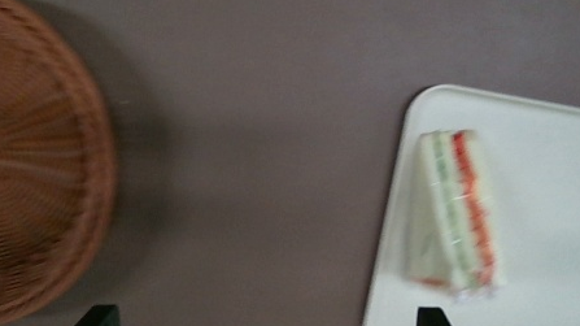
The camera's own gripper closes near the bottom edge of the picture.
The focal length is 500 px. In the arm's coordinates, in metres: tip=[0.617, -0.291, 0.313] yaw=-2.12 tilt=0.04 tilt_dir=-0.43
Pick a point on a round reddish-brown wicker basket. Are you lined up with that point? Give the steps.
Round reddish-brown wicker basket: at (4, 157)
Where the gripper would land: (296, 168)
Offset right in the image ≈ -0.261 m
Offset up in the image ≈ 0.014 m
Image right, in the arm's axes = (cos(yaw), sin(yaw)) = (cos(-2.12), sin(-2.12)) = (-0.522, -0.853)
Image up, in the arm's axes = (-sin(yaw), cos(yaw)) = (0.853, -0.522)
Move = offset right × image right + offset up × image up = -0.261 × (-0.522, -0.853) + 0.014 × (0.853, -0.522) = (0.148, 0.215) m
New position = tip + move = (0.617, -0.291) + (0.148, 0.215) = (0.765, -0.076) m
Length of the move = √(0.148² + 0.215²) = 0.261 m
Lined up (within 0.02 m)? 0.261 ≥ 0.02, so no
